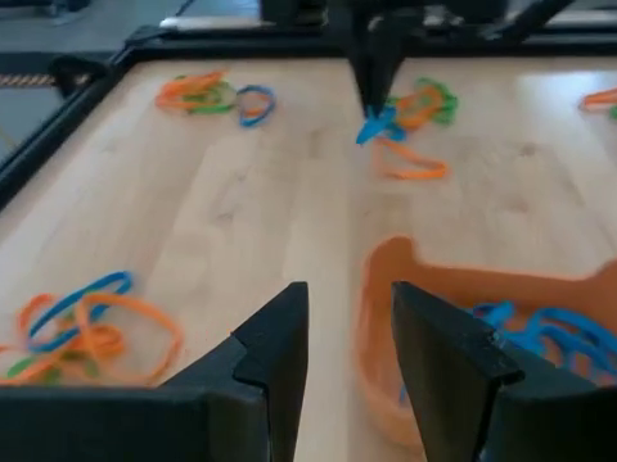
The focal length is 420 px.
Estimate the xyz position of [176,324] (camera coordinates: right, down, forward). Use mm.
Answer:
(-84, 60, 266)

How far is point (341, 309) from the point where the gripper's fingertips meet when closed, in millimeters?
161

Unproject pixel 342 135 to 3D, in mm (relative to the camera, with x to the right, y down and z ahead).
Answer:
(34, -96, 418)

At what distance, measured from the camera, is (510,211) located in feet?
1.069

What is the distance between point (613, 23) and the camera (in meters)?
0.549

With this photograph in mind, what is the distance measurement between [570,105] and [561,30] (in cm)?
17.5

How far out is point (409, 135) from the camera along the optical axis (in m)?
0.412

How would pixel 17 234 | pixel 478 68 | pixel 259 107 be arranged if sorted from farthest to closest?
pixel 478 68
pixel 259 107
pixel 17 234

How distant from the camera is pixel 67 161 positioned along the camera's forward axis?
1.343 ft

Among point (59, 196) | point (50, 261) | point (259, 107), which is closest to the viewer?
point (50, 261)

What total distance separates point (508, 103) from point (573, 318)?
29.4 cm

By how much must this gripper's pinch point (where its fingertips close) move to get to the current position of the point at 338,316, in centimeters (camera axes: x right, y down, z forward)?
(0.8, 3.4, 15.5)

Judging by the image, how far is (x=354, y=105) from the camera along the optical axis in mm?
462

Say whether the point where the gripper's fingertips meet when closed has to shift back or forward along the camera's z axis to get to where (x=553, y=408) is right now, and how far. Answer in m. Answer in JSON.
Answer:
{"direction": "back", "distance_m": 0.063}

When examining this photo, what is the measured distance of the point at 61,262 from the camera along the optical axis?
0.311 m

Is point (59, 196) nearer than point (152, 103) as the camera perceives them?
Yes

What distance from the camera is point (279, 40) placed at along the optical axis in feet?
1.862

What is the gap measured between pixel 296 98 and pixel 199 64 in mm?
171

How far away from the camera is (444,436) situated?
0.074 metres

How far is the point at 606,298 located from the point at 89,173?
1.367 ft

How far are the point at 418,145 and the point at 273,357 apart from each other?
365 mm

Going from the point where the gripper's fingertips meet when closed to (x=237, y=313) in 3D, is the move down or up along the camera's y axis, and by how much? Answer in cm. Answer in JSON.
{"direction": "down", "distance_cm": 3.4}

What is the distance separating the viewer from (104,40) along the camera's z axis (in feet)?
9.790

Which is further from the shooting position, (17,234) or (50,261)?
(17,234)

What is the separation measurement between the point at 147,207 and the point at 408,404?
258mm

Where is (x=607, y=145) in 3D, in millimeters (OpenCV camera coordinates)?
(279, -80, 384)

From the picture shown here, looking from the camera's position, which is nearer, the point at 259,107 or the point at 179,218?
the point at 179,218
